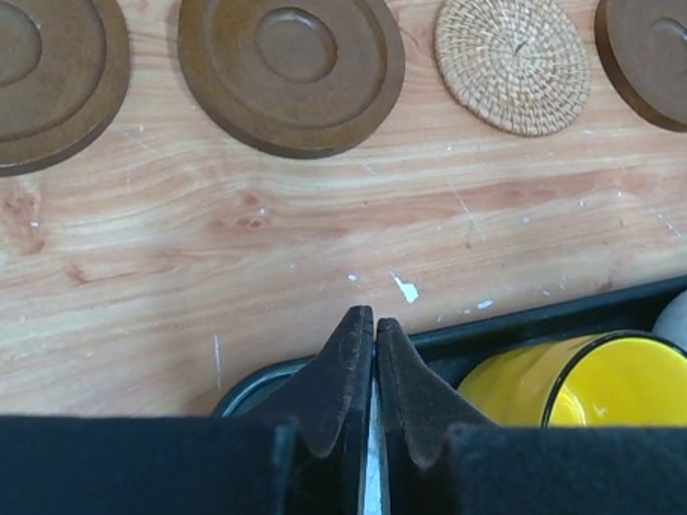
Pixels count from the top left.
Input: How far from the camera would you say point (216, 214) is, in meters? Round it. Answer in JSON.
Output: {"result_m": 0.26}
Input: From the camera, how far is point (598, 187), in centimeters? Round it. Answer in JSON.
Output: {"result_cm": 33}
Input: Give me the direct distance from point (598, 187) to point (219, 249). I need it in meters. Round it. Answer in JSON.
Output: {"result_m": 0.22}
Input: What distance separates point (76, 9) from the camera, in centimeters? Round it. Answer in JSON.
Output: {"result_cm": 25}
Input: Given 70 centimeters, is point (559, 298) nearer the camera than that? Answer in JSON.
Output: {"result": true}
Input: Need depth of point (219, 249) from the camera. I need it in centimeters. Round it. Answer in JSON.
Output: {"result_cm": 26}
